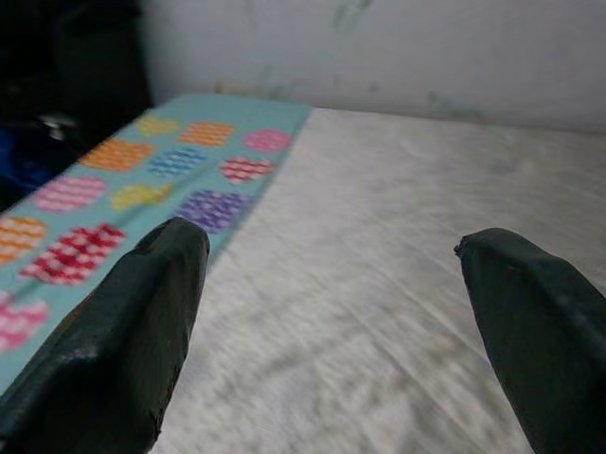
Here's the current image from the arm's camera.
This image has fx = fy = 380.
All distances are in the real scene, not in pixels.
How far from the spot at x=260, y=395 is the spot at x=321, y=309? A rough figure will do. 156 millimetres
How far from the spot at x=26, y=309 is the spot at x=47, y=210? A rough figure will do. 275 millimetres
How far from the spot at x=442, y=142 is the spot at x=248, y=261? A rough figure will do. 688 millimetres
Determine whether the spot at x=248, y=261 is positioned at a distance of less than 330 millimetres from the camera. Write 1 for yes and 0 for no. 0
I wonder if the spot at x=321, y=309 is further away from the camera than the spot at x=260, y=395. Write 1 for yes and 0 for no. 1
